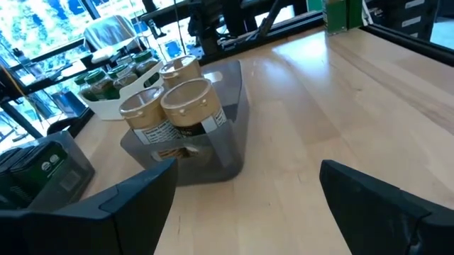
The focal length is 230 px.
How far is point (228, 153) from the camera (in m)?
0.258
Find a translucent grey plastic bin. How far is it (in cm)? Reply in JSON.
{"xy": [215, 166], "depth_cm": 26.6}
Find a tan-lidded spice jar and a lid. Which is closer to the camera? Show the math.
Tan-lidded spice jar: at (181, 70), depth ≈ 31.2 cm
Lid: at (96, 75), depth ≈ 49.3 cm
Comparison: 31.2 < 49.3
Closer to the camera: tan-lidded spice jar
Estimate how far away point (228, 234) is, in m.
0.224
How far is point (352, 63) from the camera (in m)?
0.400
